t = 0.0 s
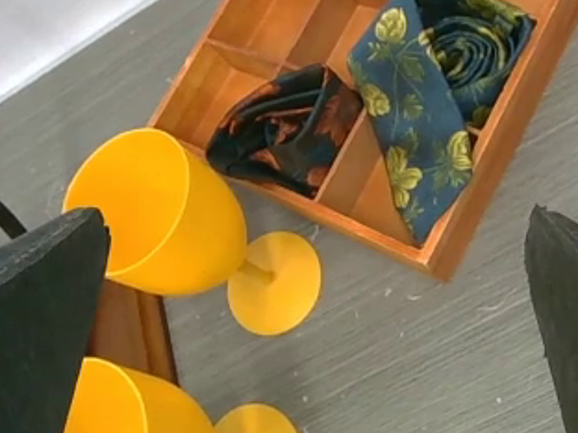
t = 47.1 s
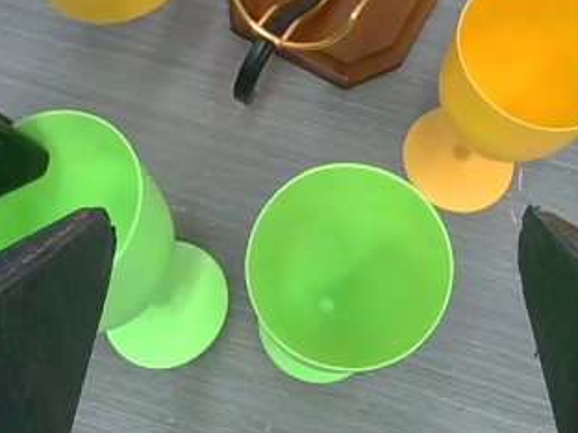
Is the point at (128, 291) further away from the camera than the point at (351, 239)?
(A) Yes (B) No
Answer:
B
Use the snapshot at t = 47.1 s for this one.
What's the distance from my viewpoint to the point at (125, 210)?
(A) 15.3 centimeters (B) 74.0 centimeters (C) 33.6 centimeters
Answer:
C
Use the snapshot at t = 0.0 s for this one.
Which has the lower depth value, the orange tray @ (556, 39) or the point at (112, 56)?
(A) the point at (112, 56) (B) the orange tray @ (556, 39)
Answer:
B
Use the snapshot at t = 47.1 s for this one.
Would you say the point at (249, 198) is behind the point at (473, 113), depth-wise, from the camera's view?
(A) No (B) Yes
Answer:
B
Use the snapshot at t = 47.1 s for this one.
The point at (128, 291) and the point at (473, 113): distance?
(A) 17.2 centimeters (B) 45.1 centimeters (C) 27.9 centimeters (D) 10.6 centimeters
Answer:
A
